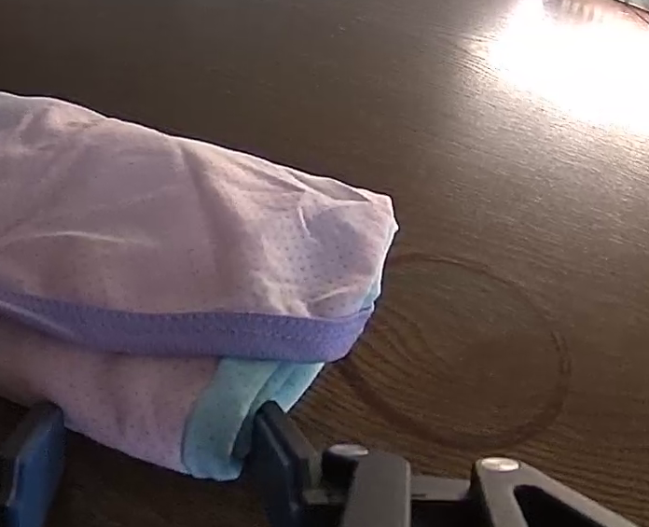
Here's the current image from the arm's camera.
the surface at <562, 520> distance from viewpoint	8.1 cm
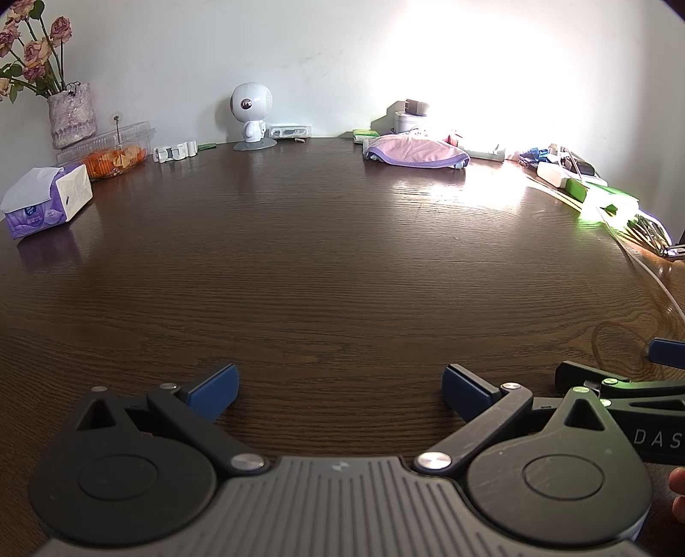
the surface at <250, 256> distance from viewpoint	24.9 cm
